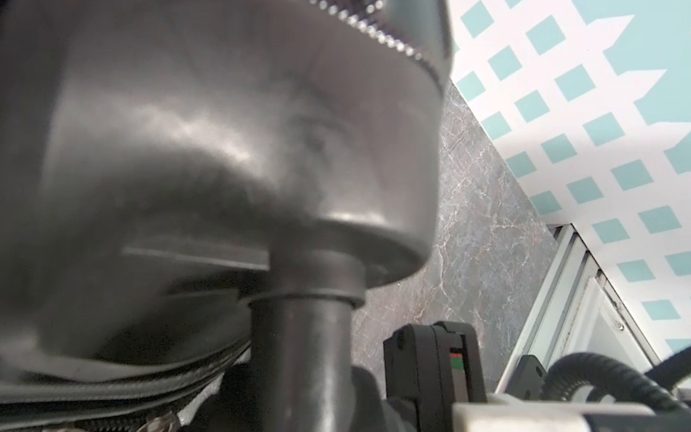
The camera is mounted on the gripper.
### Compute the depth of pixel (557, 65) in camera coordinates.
49.5 cm

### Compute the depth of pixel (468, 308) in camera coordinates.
41.7 cm

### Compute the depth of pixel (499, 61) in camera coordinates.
52.4 cm

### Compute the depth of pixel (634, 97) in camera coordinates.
47.3 cm

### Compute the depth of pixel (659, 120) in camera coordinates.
47.0 cm

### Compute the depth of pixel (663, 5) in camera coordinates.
42.5 cm

